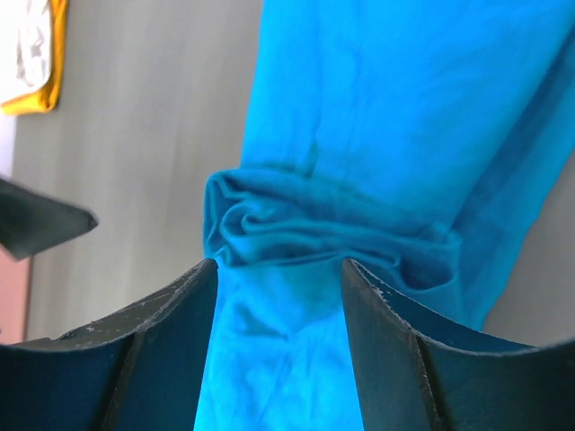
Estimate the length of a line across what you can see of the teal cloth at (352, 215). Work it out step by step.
Physical size ≈ 16.1 cm
Edge pixels: (205, 215), (536, 215)
Size in the image = 536 − 205 = 331 px
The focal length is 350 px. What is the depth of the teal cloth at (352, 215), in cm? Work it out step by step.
Depth = focal length × physical size ÷ size in the image = 350 × 16.1 ÷ 331 = 17.0 cm
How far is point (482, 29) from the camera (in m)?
0.134
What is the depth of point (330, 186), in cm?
18.3
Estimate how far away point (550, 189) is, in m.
0.140
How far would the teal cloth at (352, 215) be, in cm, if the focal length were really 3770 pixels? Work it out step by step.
Depth = focal length × physical size ÷ size in the image = 3770 × 16.1 ÷ 331 = 183.4 cm
